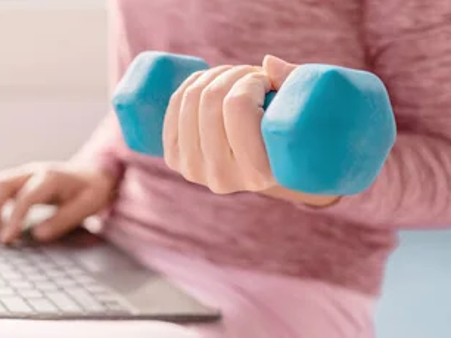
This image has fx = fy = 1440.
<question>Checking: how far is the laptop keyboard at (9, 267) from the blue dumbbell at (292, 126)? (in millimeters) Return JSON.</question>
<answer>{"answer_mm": 385}</answer>
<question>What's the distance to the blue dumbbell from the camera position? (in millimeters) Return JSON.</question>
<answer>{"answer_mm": 745}</answer>
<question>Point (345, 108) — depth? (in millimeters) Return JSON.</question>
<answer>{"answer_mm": 748}</answer>
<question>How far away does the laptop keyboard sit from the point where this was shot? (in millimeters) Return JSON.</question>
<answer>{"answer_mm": 1076}</answer>
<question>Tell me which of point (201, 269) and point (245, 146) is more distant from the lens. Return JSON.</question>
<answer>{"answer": "point (201, 269)"}</answer>
